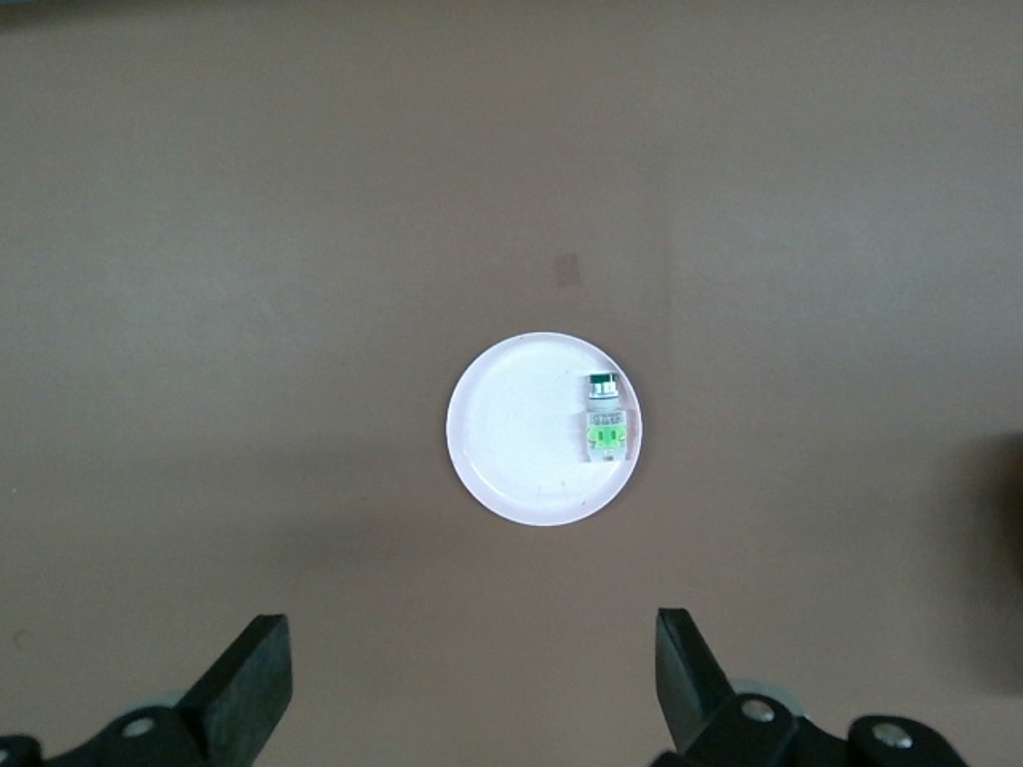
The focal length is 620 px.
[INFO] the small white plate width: 18.5 cm.
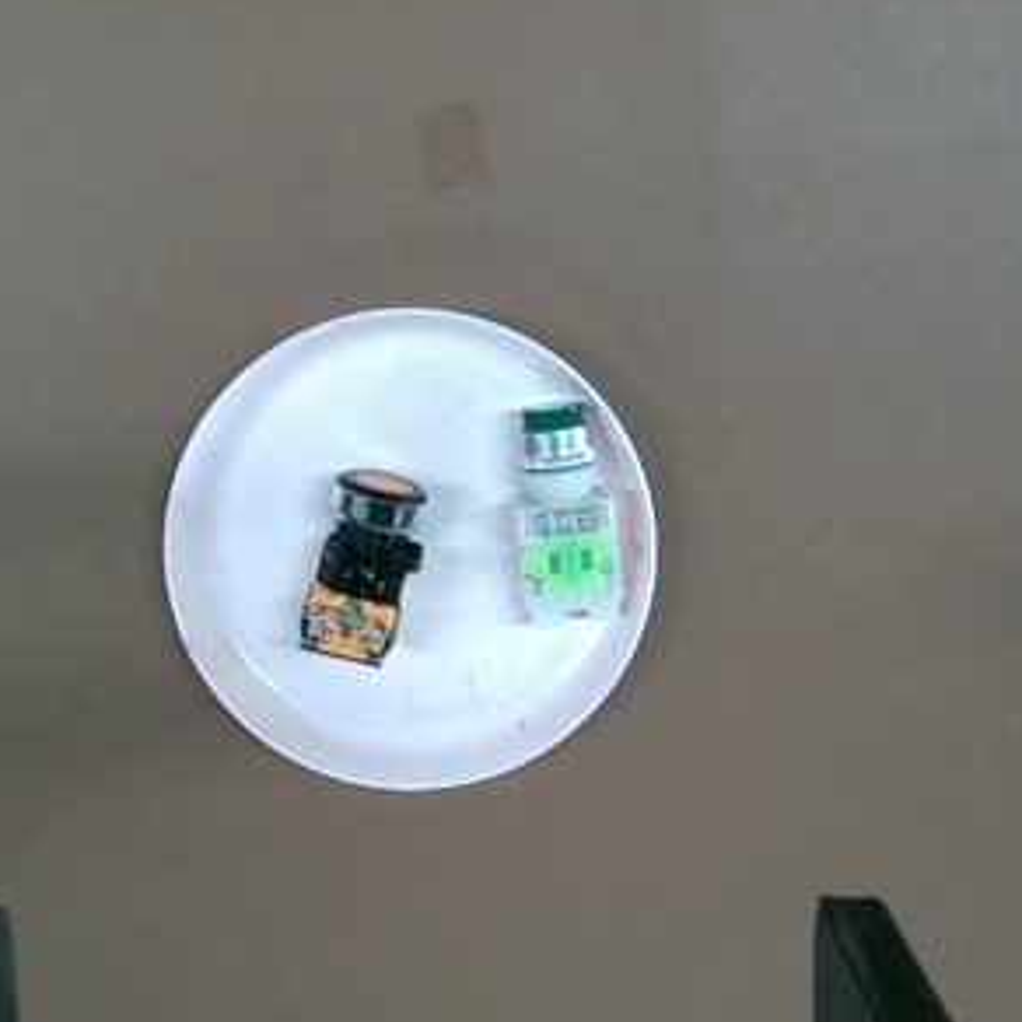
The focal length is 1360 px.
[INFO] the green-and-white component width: 3.4 cm.
